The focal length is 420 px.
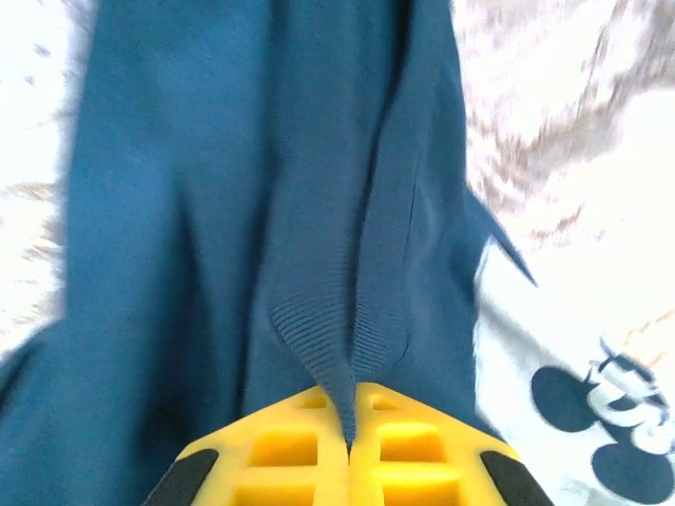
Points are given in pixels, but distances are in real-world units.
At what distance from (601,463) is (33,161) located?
0.446 m

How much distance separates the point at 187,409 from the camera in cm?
17.8

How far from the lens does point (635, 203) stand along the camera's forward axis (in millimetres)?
249

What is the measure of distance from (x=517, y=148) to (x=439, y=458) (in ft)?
0.860

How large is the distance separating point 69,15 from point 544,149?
1.492ft

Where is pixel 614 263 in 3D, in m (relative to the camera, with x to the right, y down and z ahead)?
(0.155, 0.005, 0.234)

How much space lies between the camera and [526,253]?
24.5 cm

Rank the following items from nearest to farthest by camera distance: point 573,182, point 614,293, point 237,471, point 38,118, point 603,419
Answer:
point 237,471 → point 603,419 → point 614,293 → point 573,182 → point 38,118

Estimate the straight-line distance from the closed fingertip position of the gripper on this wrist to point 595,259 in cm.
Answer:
20.5

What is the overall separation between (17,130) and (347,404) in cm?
45.0

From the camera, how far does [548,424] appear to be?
0.542ft

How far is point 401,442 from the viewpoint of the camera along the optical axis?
0.072 m

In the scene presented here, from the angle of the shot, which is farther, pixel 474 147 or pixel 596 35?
pixel 596 35

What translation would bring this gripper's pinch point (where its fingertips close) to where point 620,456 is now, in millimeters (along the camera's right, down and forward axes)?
(106, 43, 65)

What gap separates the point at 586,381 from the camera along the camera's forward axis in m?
0.161

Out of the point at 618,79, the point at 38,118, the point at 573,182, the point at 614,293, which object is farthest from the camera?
the point at 38,118

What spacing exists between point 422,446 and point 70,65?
0.514m

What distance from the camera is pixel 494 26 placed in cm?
35.0

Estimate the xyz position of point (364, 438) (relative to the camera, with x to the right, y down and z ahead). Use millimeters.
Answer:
(4, 30, 68)

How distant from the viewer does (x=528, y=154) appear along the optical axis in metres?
0.279

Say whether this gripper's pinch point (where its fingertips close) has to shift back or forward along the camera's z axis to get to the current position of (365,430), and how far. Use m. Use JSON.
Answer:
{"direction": "back", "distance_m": 0.023}

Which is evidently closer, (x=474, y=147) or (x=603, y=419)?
(x=603, y=419)

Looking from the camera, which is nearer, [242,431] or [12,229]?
[242,431]

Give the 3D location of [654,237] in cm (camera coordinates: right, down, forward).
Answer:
(18.1, -0.9, 23.8)

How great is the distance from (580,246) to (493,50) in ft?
0.618

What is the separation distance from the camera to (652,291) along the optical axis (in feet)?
0.731

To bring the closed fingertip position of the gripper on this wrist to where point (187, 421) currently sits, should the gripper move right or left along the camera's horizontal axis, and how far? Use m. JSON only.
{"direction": "left", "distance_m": 0.069}
